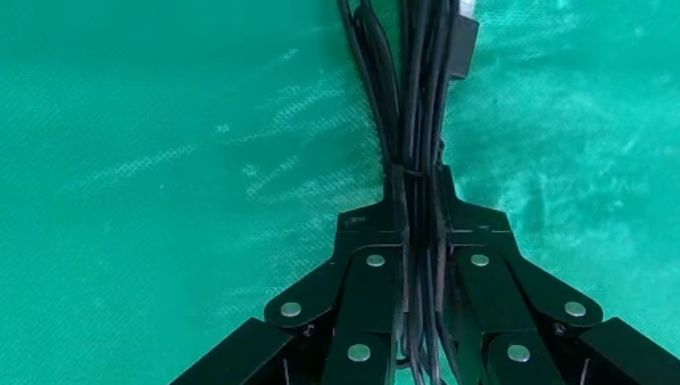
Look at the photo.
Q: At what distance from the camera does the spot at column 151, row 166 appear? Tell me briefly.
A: 17.9 centimeters.
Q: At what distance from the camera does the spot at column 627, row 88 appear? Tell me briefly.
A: 19.1 centimeters.
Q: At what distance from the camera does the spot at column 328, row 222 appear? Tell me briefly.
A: 18.7 centimeters.
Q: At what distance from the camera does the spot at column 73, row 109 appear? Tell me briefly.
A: 17.4 centimeters.
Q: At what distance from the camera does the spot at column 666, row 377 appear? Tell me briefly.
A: 8.2 centimeters.
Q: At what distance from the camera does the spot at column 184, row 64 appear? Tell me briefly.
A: 17.5 centimeters.
